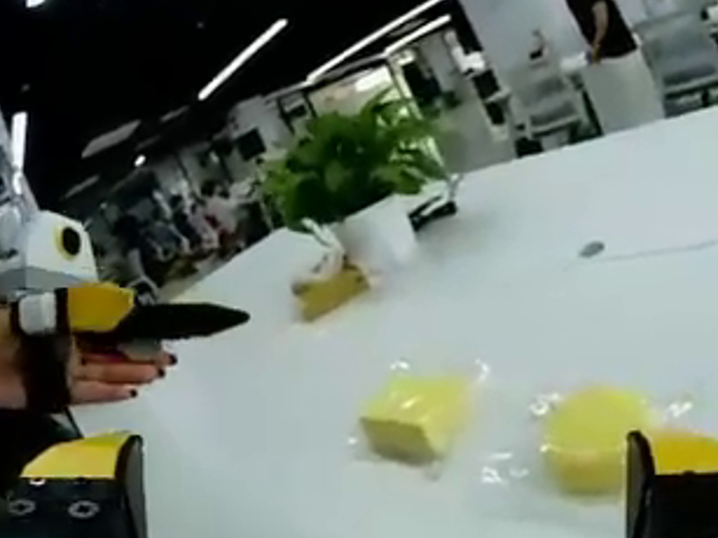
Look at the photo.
> Say the depth of the spot at (321, 169). [inches]
34.8 inches
> Which is the closer of the two, the spot at (688, 260) or the spot at (83, 207)?
the spot at (688, 260)
> The spot at (569, 328) is how far from the spot at (588, 288) (inches)?
3.0 inches
> how far away is the spot at (206, 246) from the spot at (688, 260)
[inches]
222.3 inches
> Is the spot at (588, 288) in excess of 8.4 inches from the lens? (yes/no)
yes
